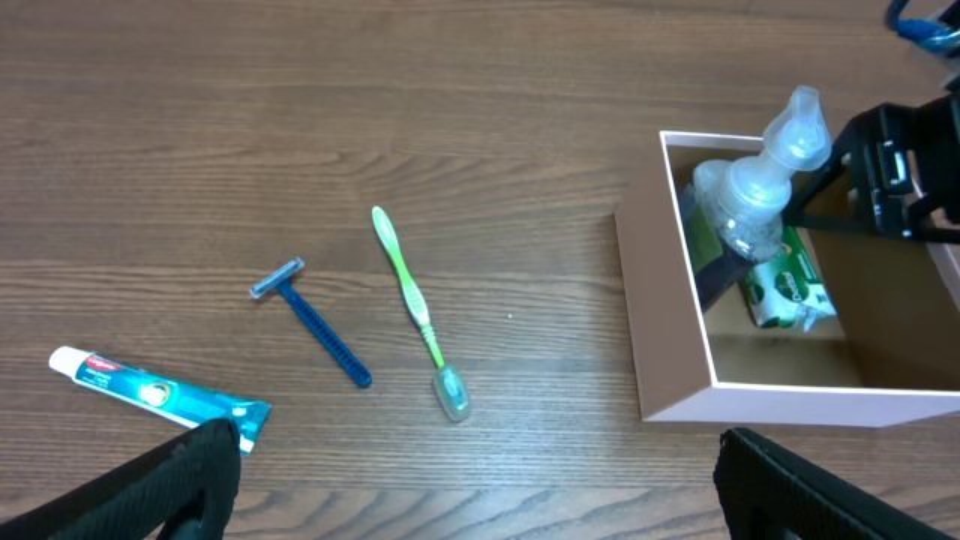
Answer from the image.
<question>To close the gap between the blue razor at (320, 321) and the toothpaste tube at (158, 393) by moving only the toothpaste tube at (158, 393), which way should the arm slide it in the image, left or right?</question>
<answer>right</answer>
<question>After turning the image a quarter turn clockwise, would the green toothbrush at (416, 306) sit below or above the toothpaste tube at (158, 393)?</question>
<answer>below</answer>
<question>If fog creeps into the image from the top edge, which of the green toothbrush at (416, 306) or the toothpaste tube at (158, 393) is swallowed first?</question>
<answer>the green toothbrush</answer>
